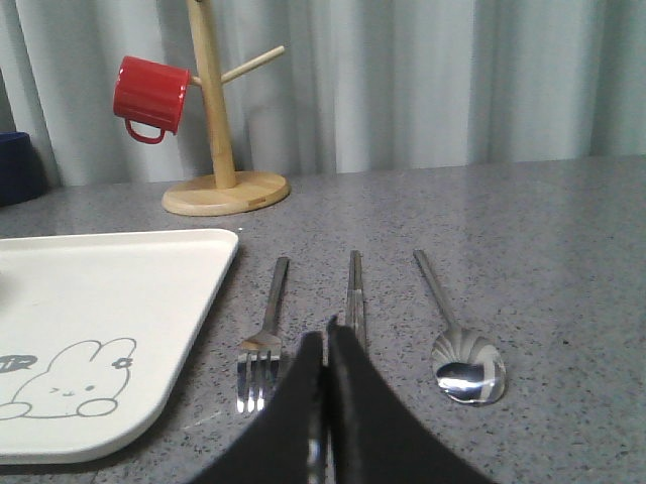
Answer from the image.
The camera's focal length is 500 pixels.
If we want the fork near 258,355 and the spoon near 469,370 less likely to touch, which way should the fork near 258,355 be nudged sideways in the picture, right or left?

Left.

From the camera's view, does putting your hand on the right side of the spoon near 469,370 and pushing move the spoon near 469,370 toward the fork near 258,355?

Yes.

